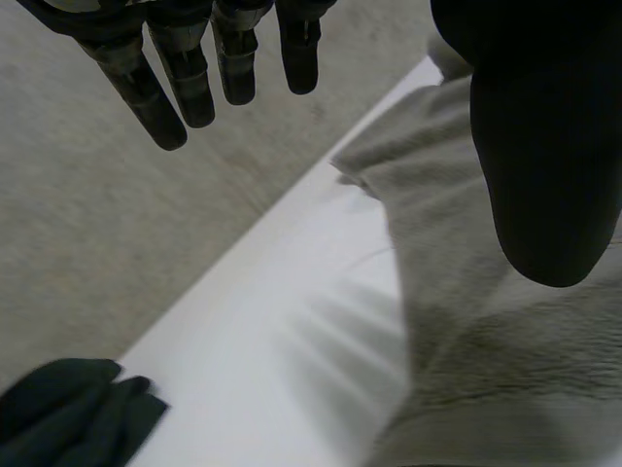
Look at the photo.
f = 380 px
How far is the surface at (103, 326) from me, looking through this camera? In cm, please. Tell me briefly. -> 61.8 cm.
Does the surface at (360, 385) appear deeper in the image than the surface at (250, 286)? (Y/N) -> N
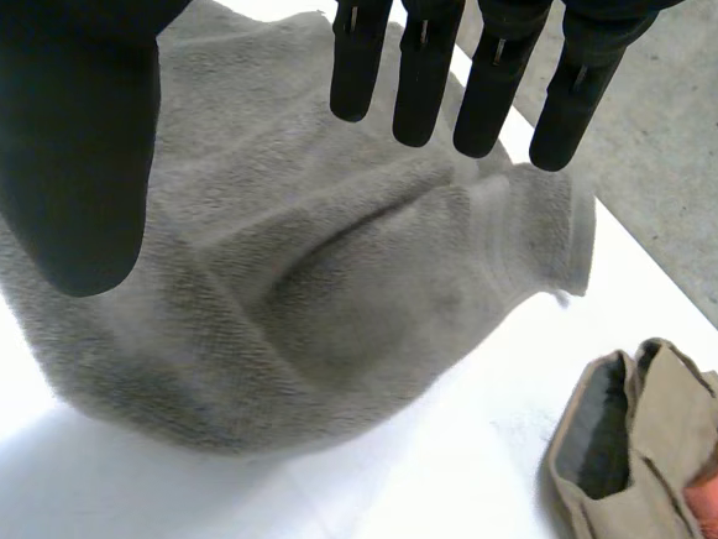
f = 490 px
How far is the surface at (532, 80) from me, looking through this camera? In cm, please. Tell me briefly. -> 60.8 cm.
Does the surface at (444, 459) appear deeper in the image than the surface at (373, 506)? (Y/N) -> Y
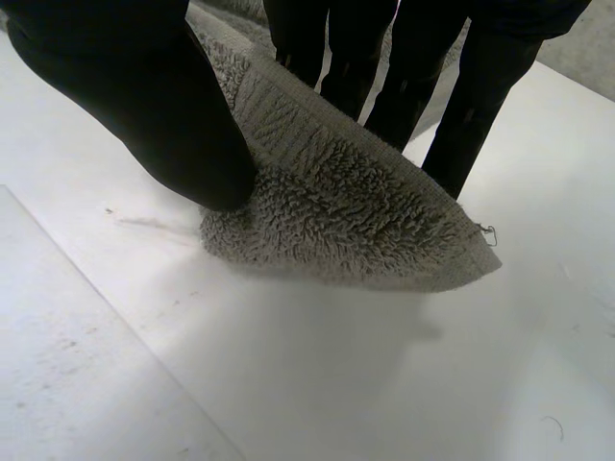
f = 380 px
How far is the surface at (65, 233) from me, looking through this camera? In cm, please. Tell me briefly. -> 13.9 cm.
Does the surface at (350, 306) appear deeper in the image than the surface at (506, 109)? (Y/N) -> N
